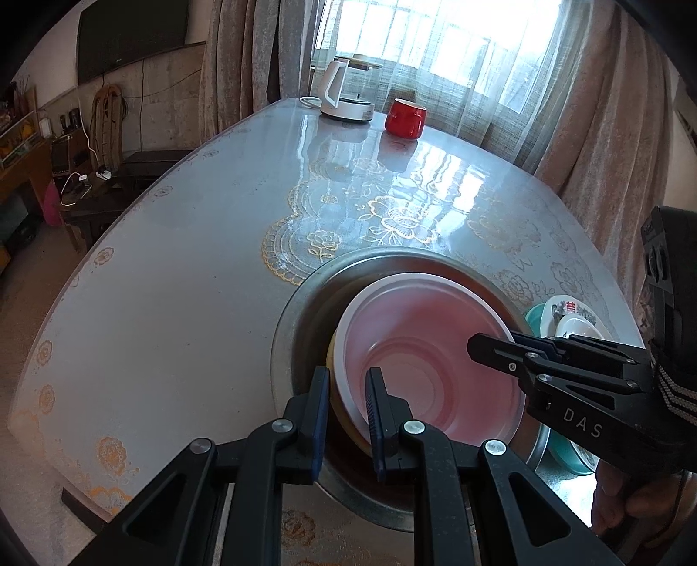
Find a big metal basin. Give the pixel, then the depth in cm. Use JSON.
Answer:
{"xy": [304, 313], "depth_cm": 13.8}

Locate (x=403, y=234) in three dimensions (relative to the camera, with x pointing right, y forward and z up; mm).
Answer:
(62, 283, 76)

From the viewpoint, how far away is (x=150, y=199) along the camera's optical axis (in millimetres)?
251

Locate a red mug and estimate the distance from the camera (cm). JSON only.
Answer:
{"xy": [404, 118], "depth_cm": 48.0}

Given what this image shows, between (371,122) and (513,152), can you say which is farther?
(513,152)

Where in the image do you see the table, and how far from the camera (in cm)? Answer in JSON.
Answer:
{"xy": [174, 283], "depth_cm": 19.1}

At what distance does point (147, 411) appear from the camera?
0.13m

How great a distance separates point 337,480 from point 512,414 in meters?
0.10

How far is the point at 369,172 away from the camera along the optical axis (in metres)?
0.37

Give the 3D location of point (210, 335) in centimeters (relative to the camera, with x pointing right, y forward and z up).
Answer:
(-9.7, 17.3, -2.2)

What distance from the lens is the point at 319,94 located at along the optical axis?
1.462ft

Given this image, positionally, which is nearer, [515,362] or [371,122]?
[515,362]

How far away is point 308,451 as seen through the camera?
0.229 ft

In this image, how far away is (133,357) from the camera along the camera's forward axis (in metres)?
0.15

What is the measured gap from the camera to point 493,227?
1.157ft

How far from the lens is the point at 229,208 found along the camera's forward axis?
0.849ft

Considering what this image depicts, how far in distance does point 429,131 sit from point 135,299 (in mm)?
818

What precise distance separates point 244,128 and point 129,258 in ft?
1.25

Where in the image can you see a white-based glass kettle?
(349, 94)

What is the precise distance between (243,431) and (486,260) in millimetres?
309

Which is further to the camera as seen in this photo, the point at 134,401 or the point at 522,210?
the point at 522,210
